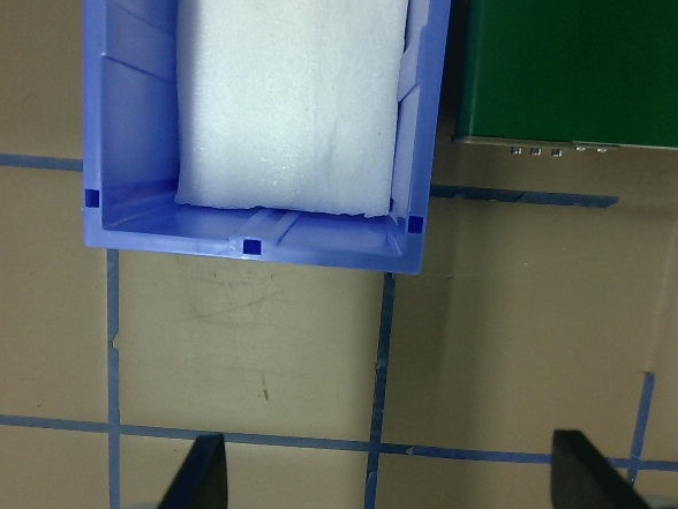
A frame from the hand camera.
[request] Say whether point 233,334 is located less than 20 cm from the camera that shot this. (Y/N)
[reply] N.
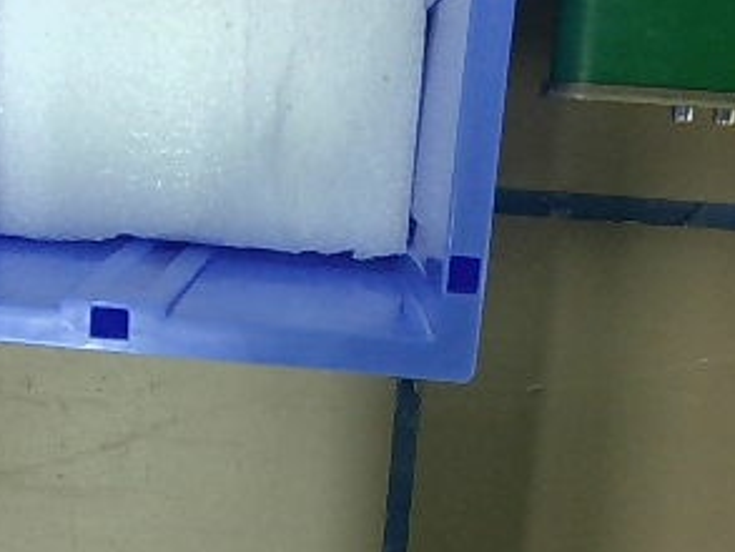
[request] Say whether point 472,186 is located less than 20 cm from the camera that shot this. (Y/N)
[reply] N.
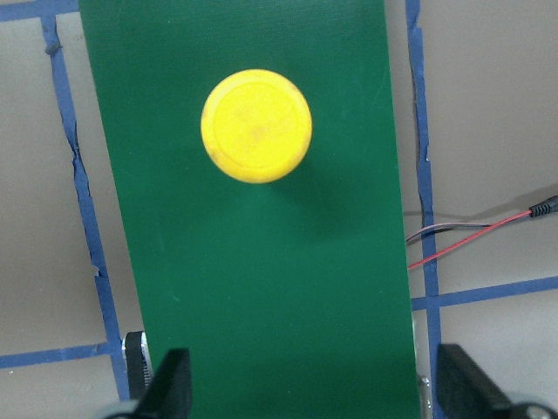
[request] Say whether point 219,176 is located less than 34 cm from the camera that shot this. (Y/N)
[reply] Y.
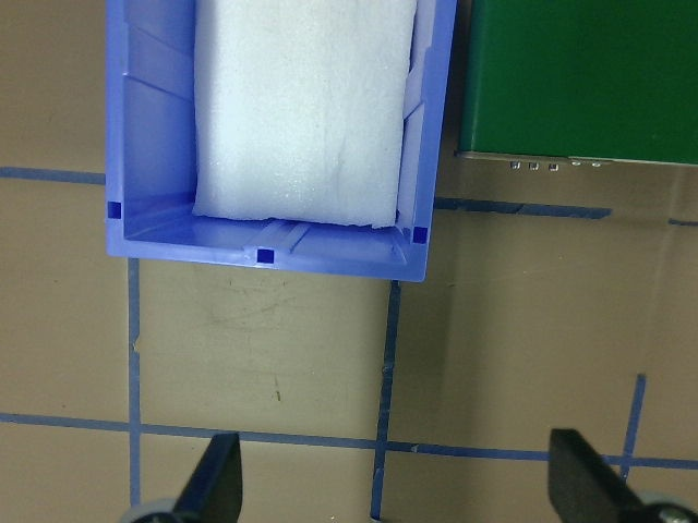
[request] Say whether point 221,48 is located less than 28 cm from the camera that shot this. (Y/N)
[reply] N.
